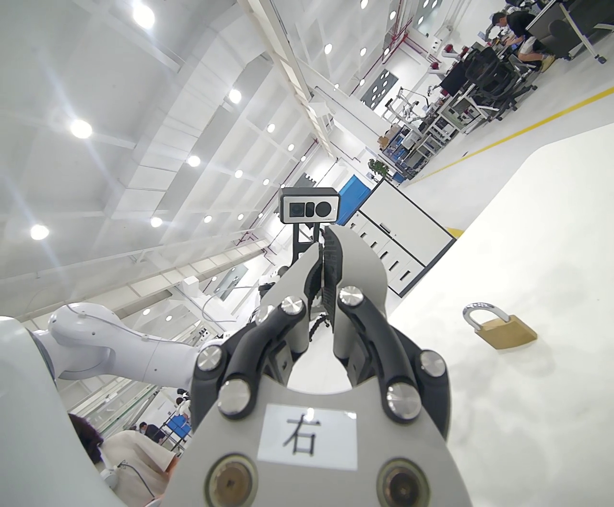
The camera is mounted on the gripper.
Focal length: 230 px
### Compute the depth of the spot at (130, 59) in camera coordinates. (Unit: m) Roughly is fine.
The spot at (130, 59) sits about 2.2 m away.

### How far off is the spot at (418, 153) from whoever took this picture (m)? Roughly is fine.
That's 5.3 m.

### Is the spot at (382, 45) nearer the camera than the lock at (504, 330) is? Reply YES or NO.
NO

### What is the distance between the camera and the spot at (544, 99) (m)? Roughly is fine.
Around 2.5 m.

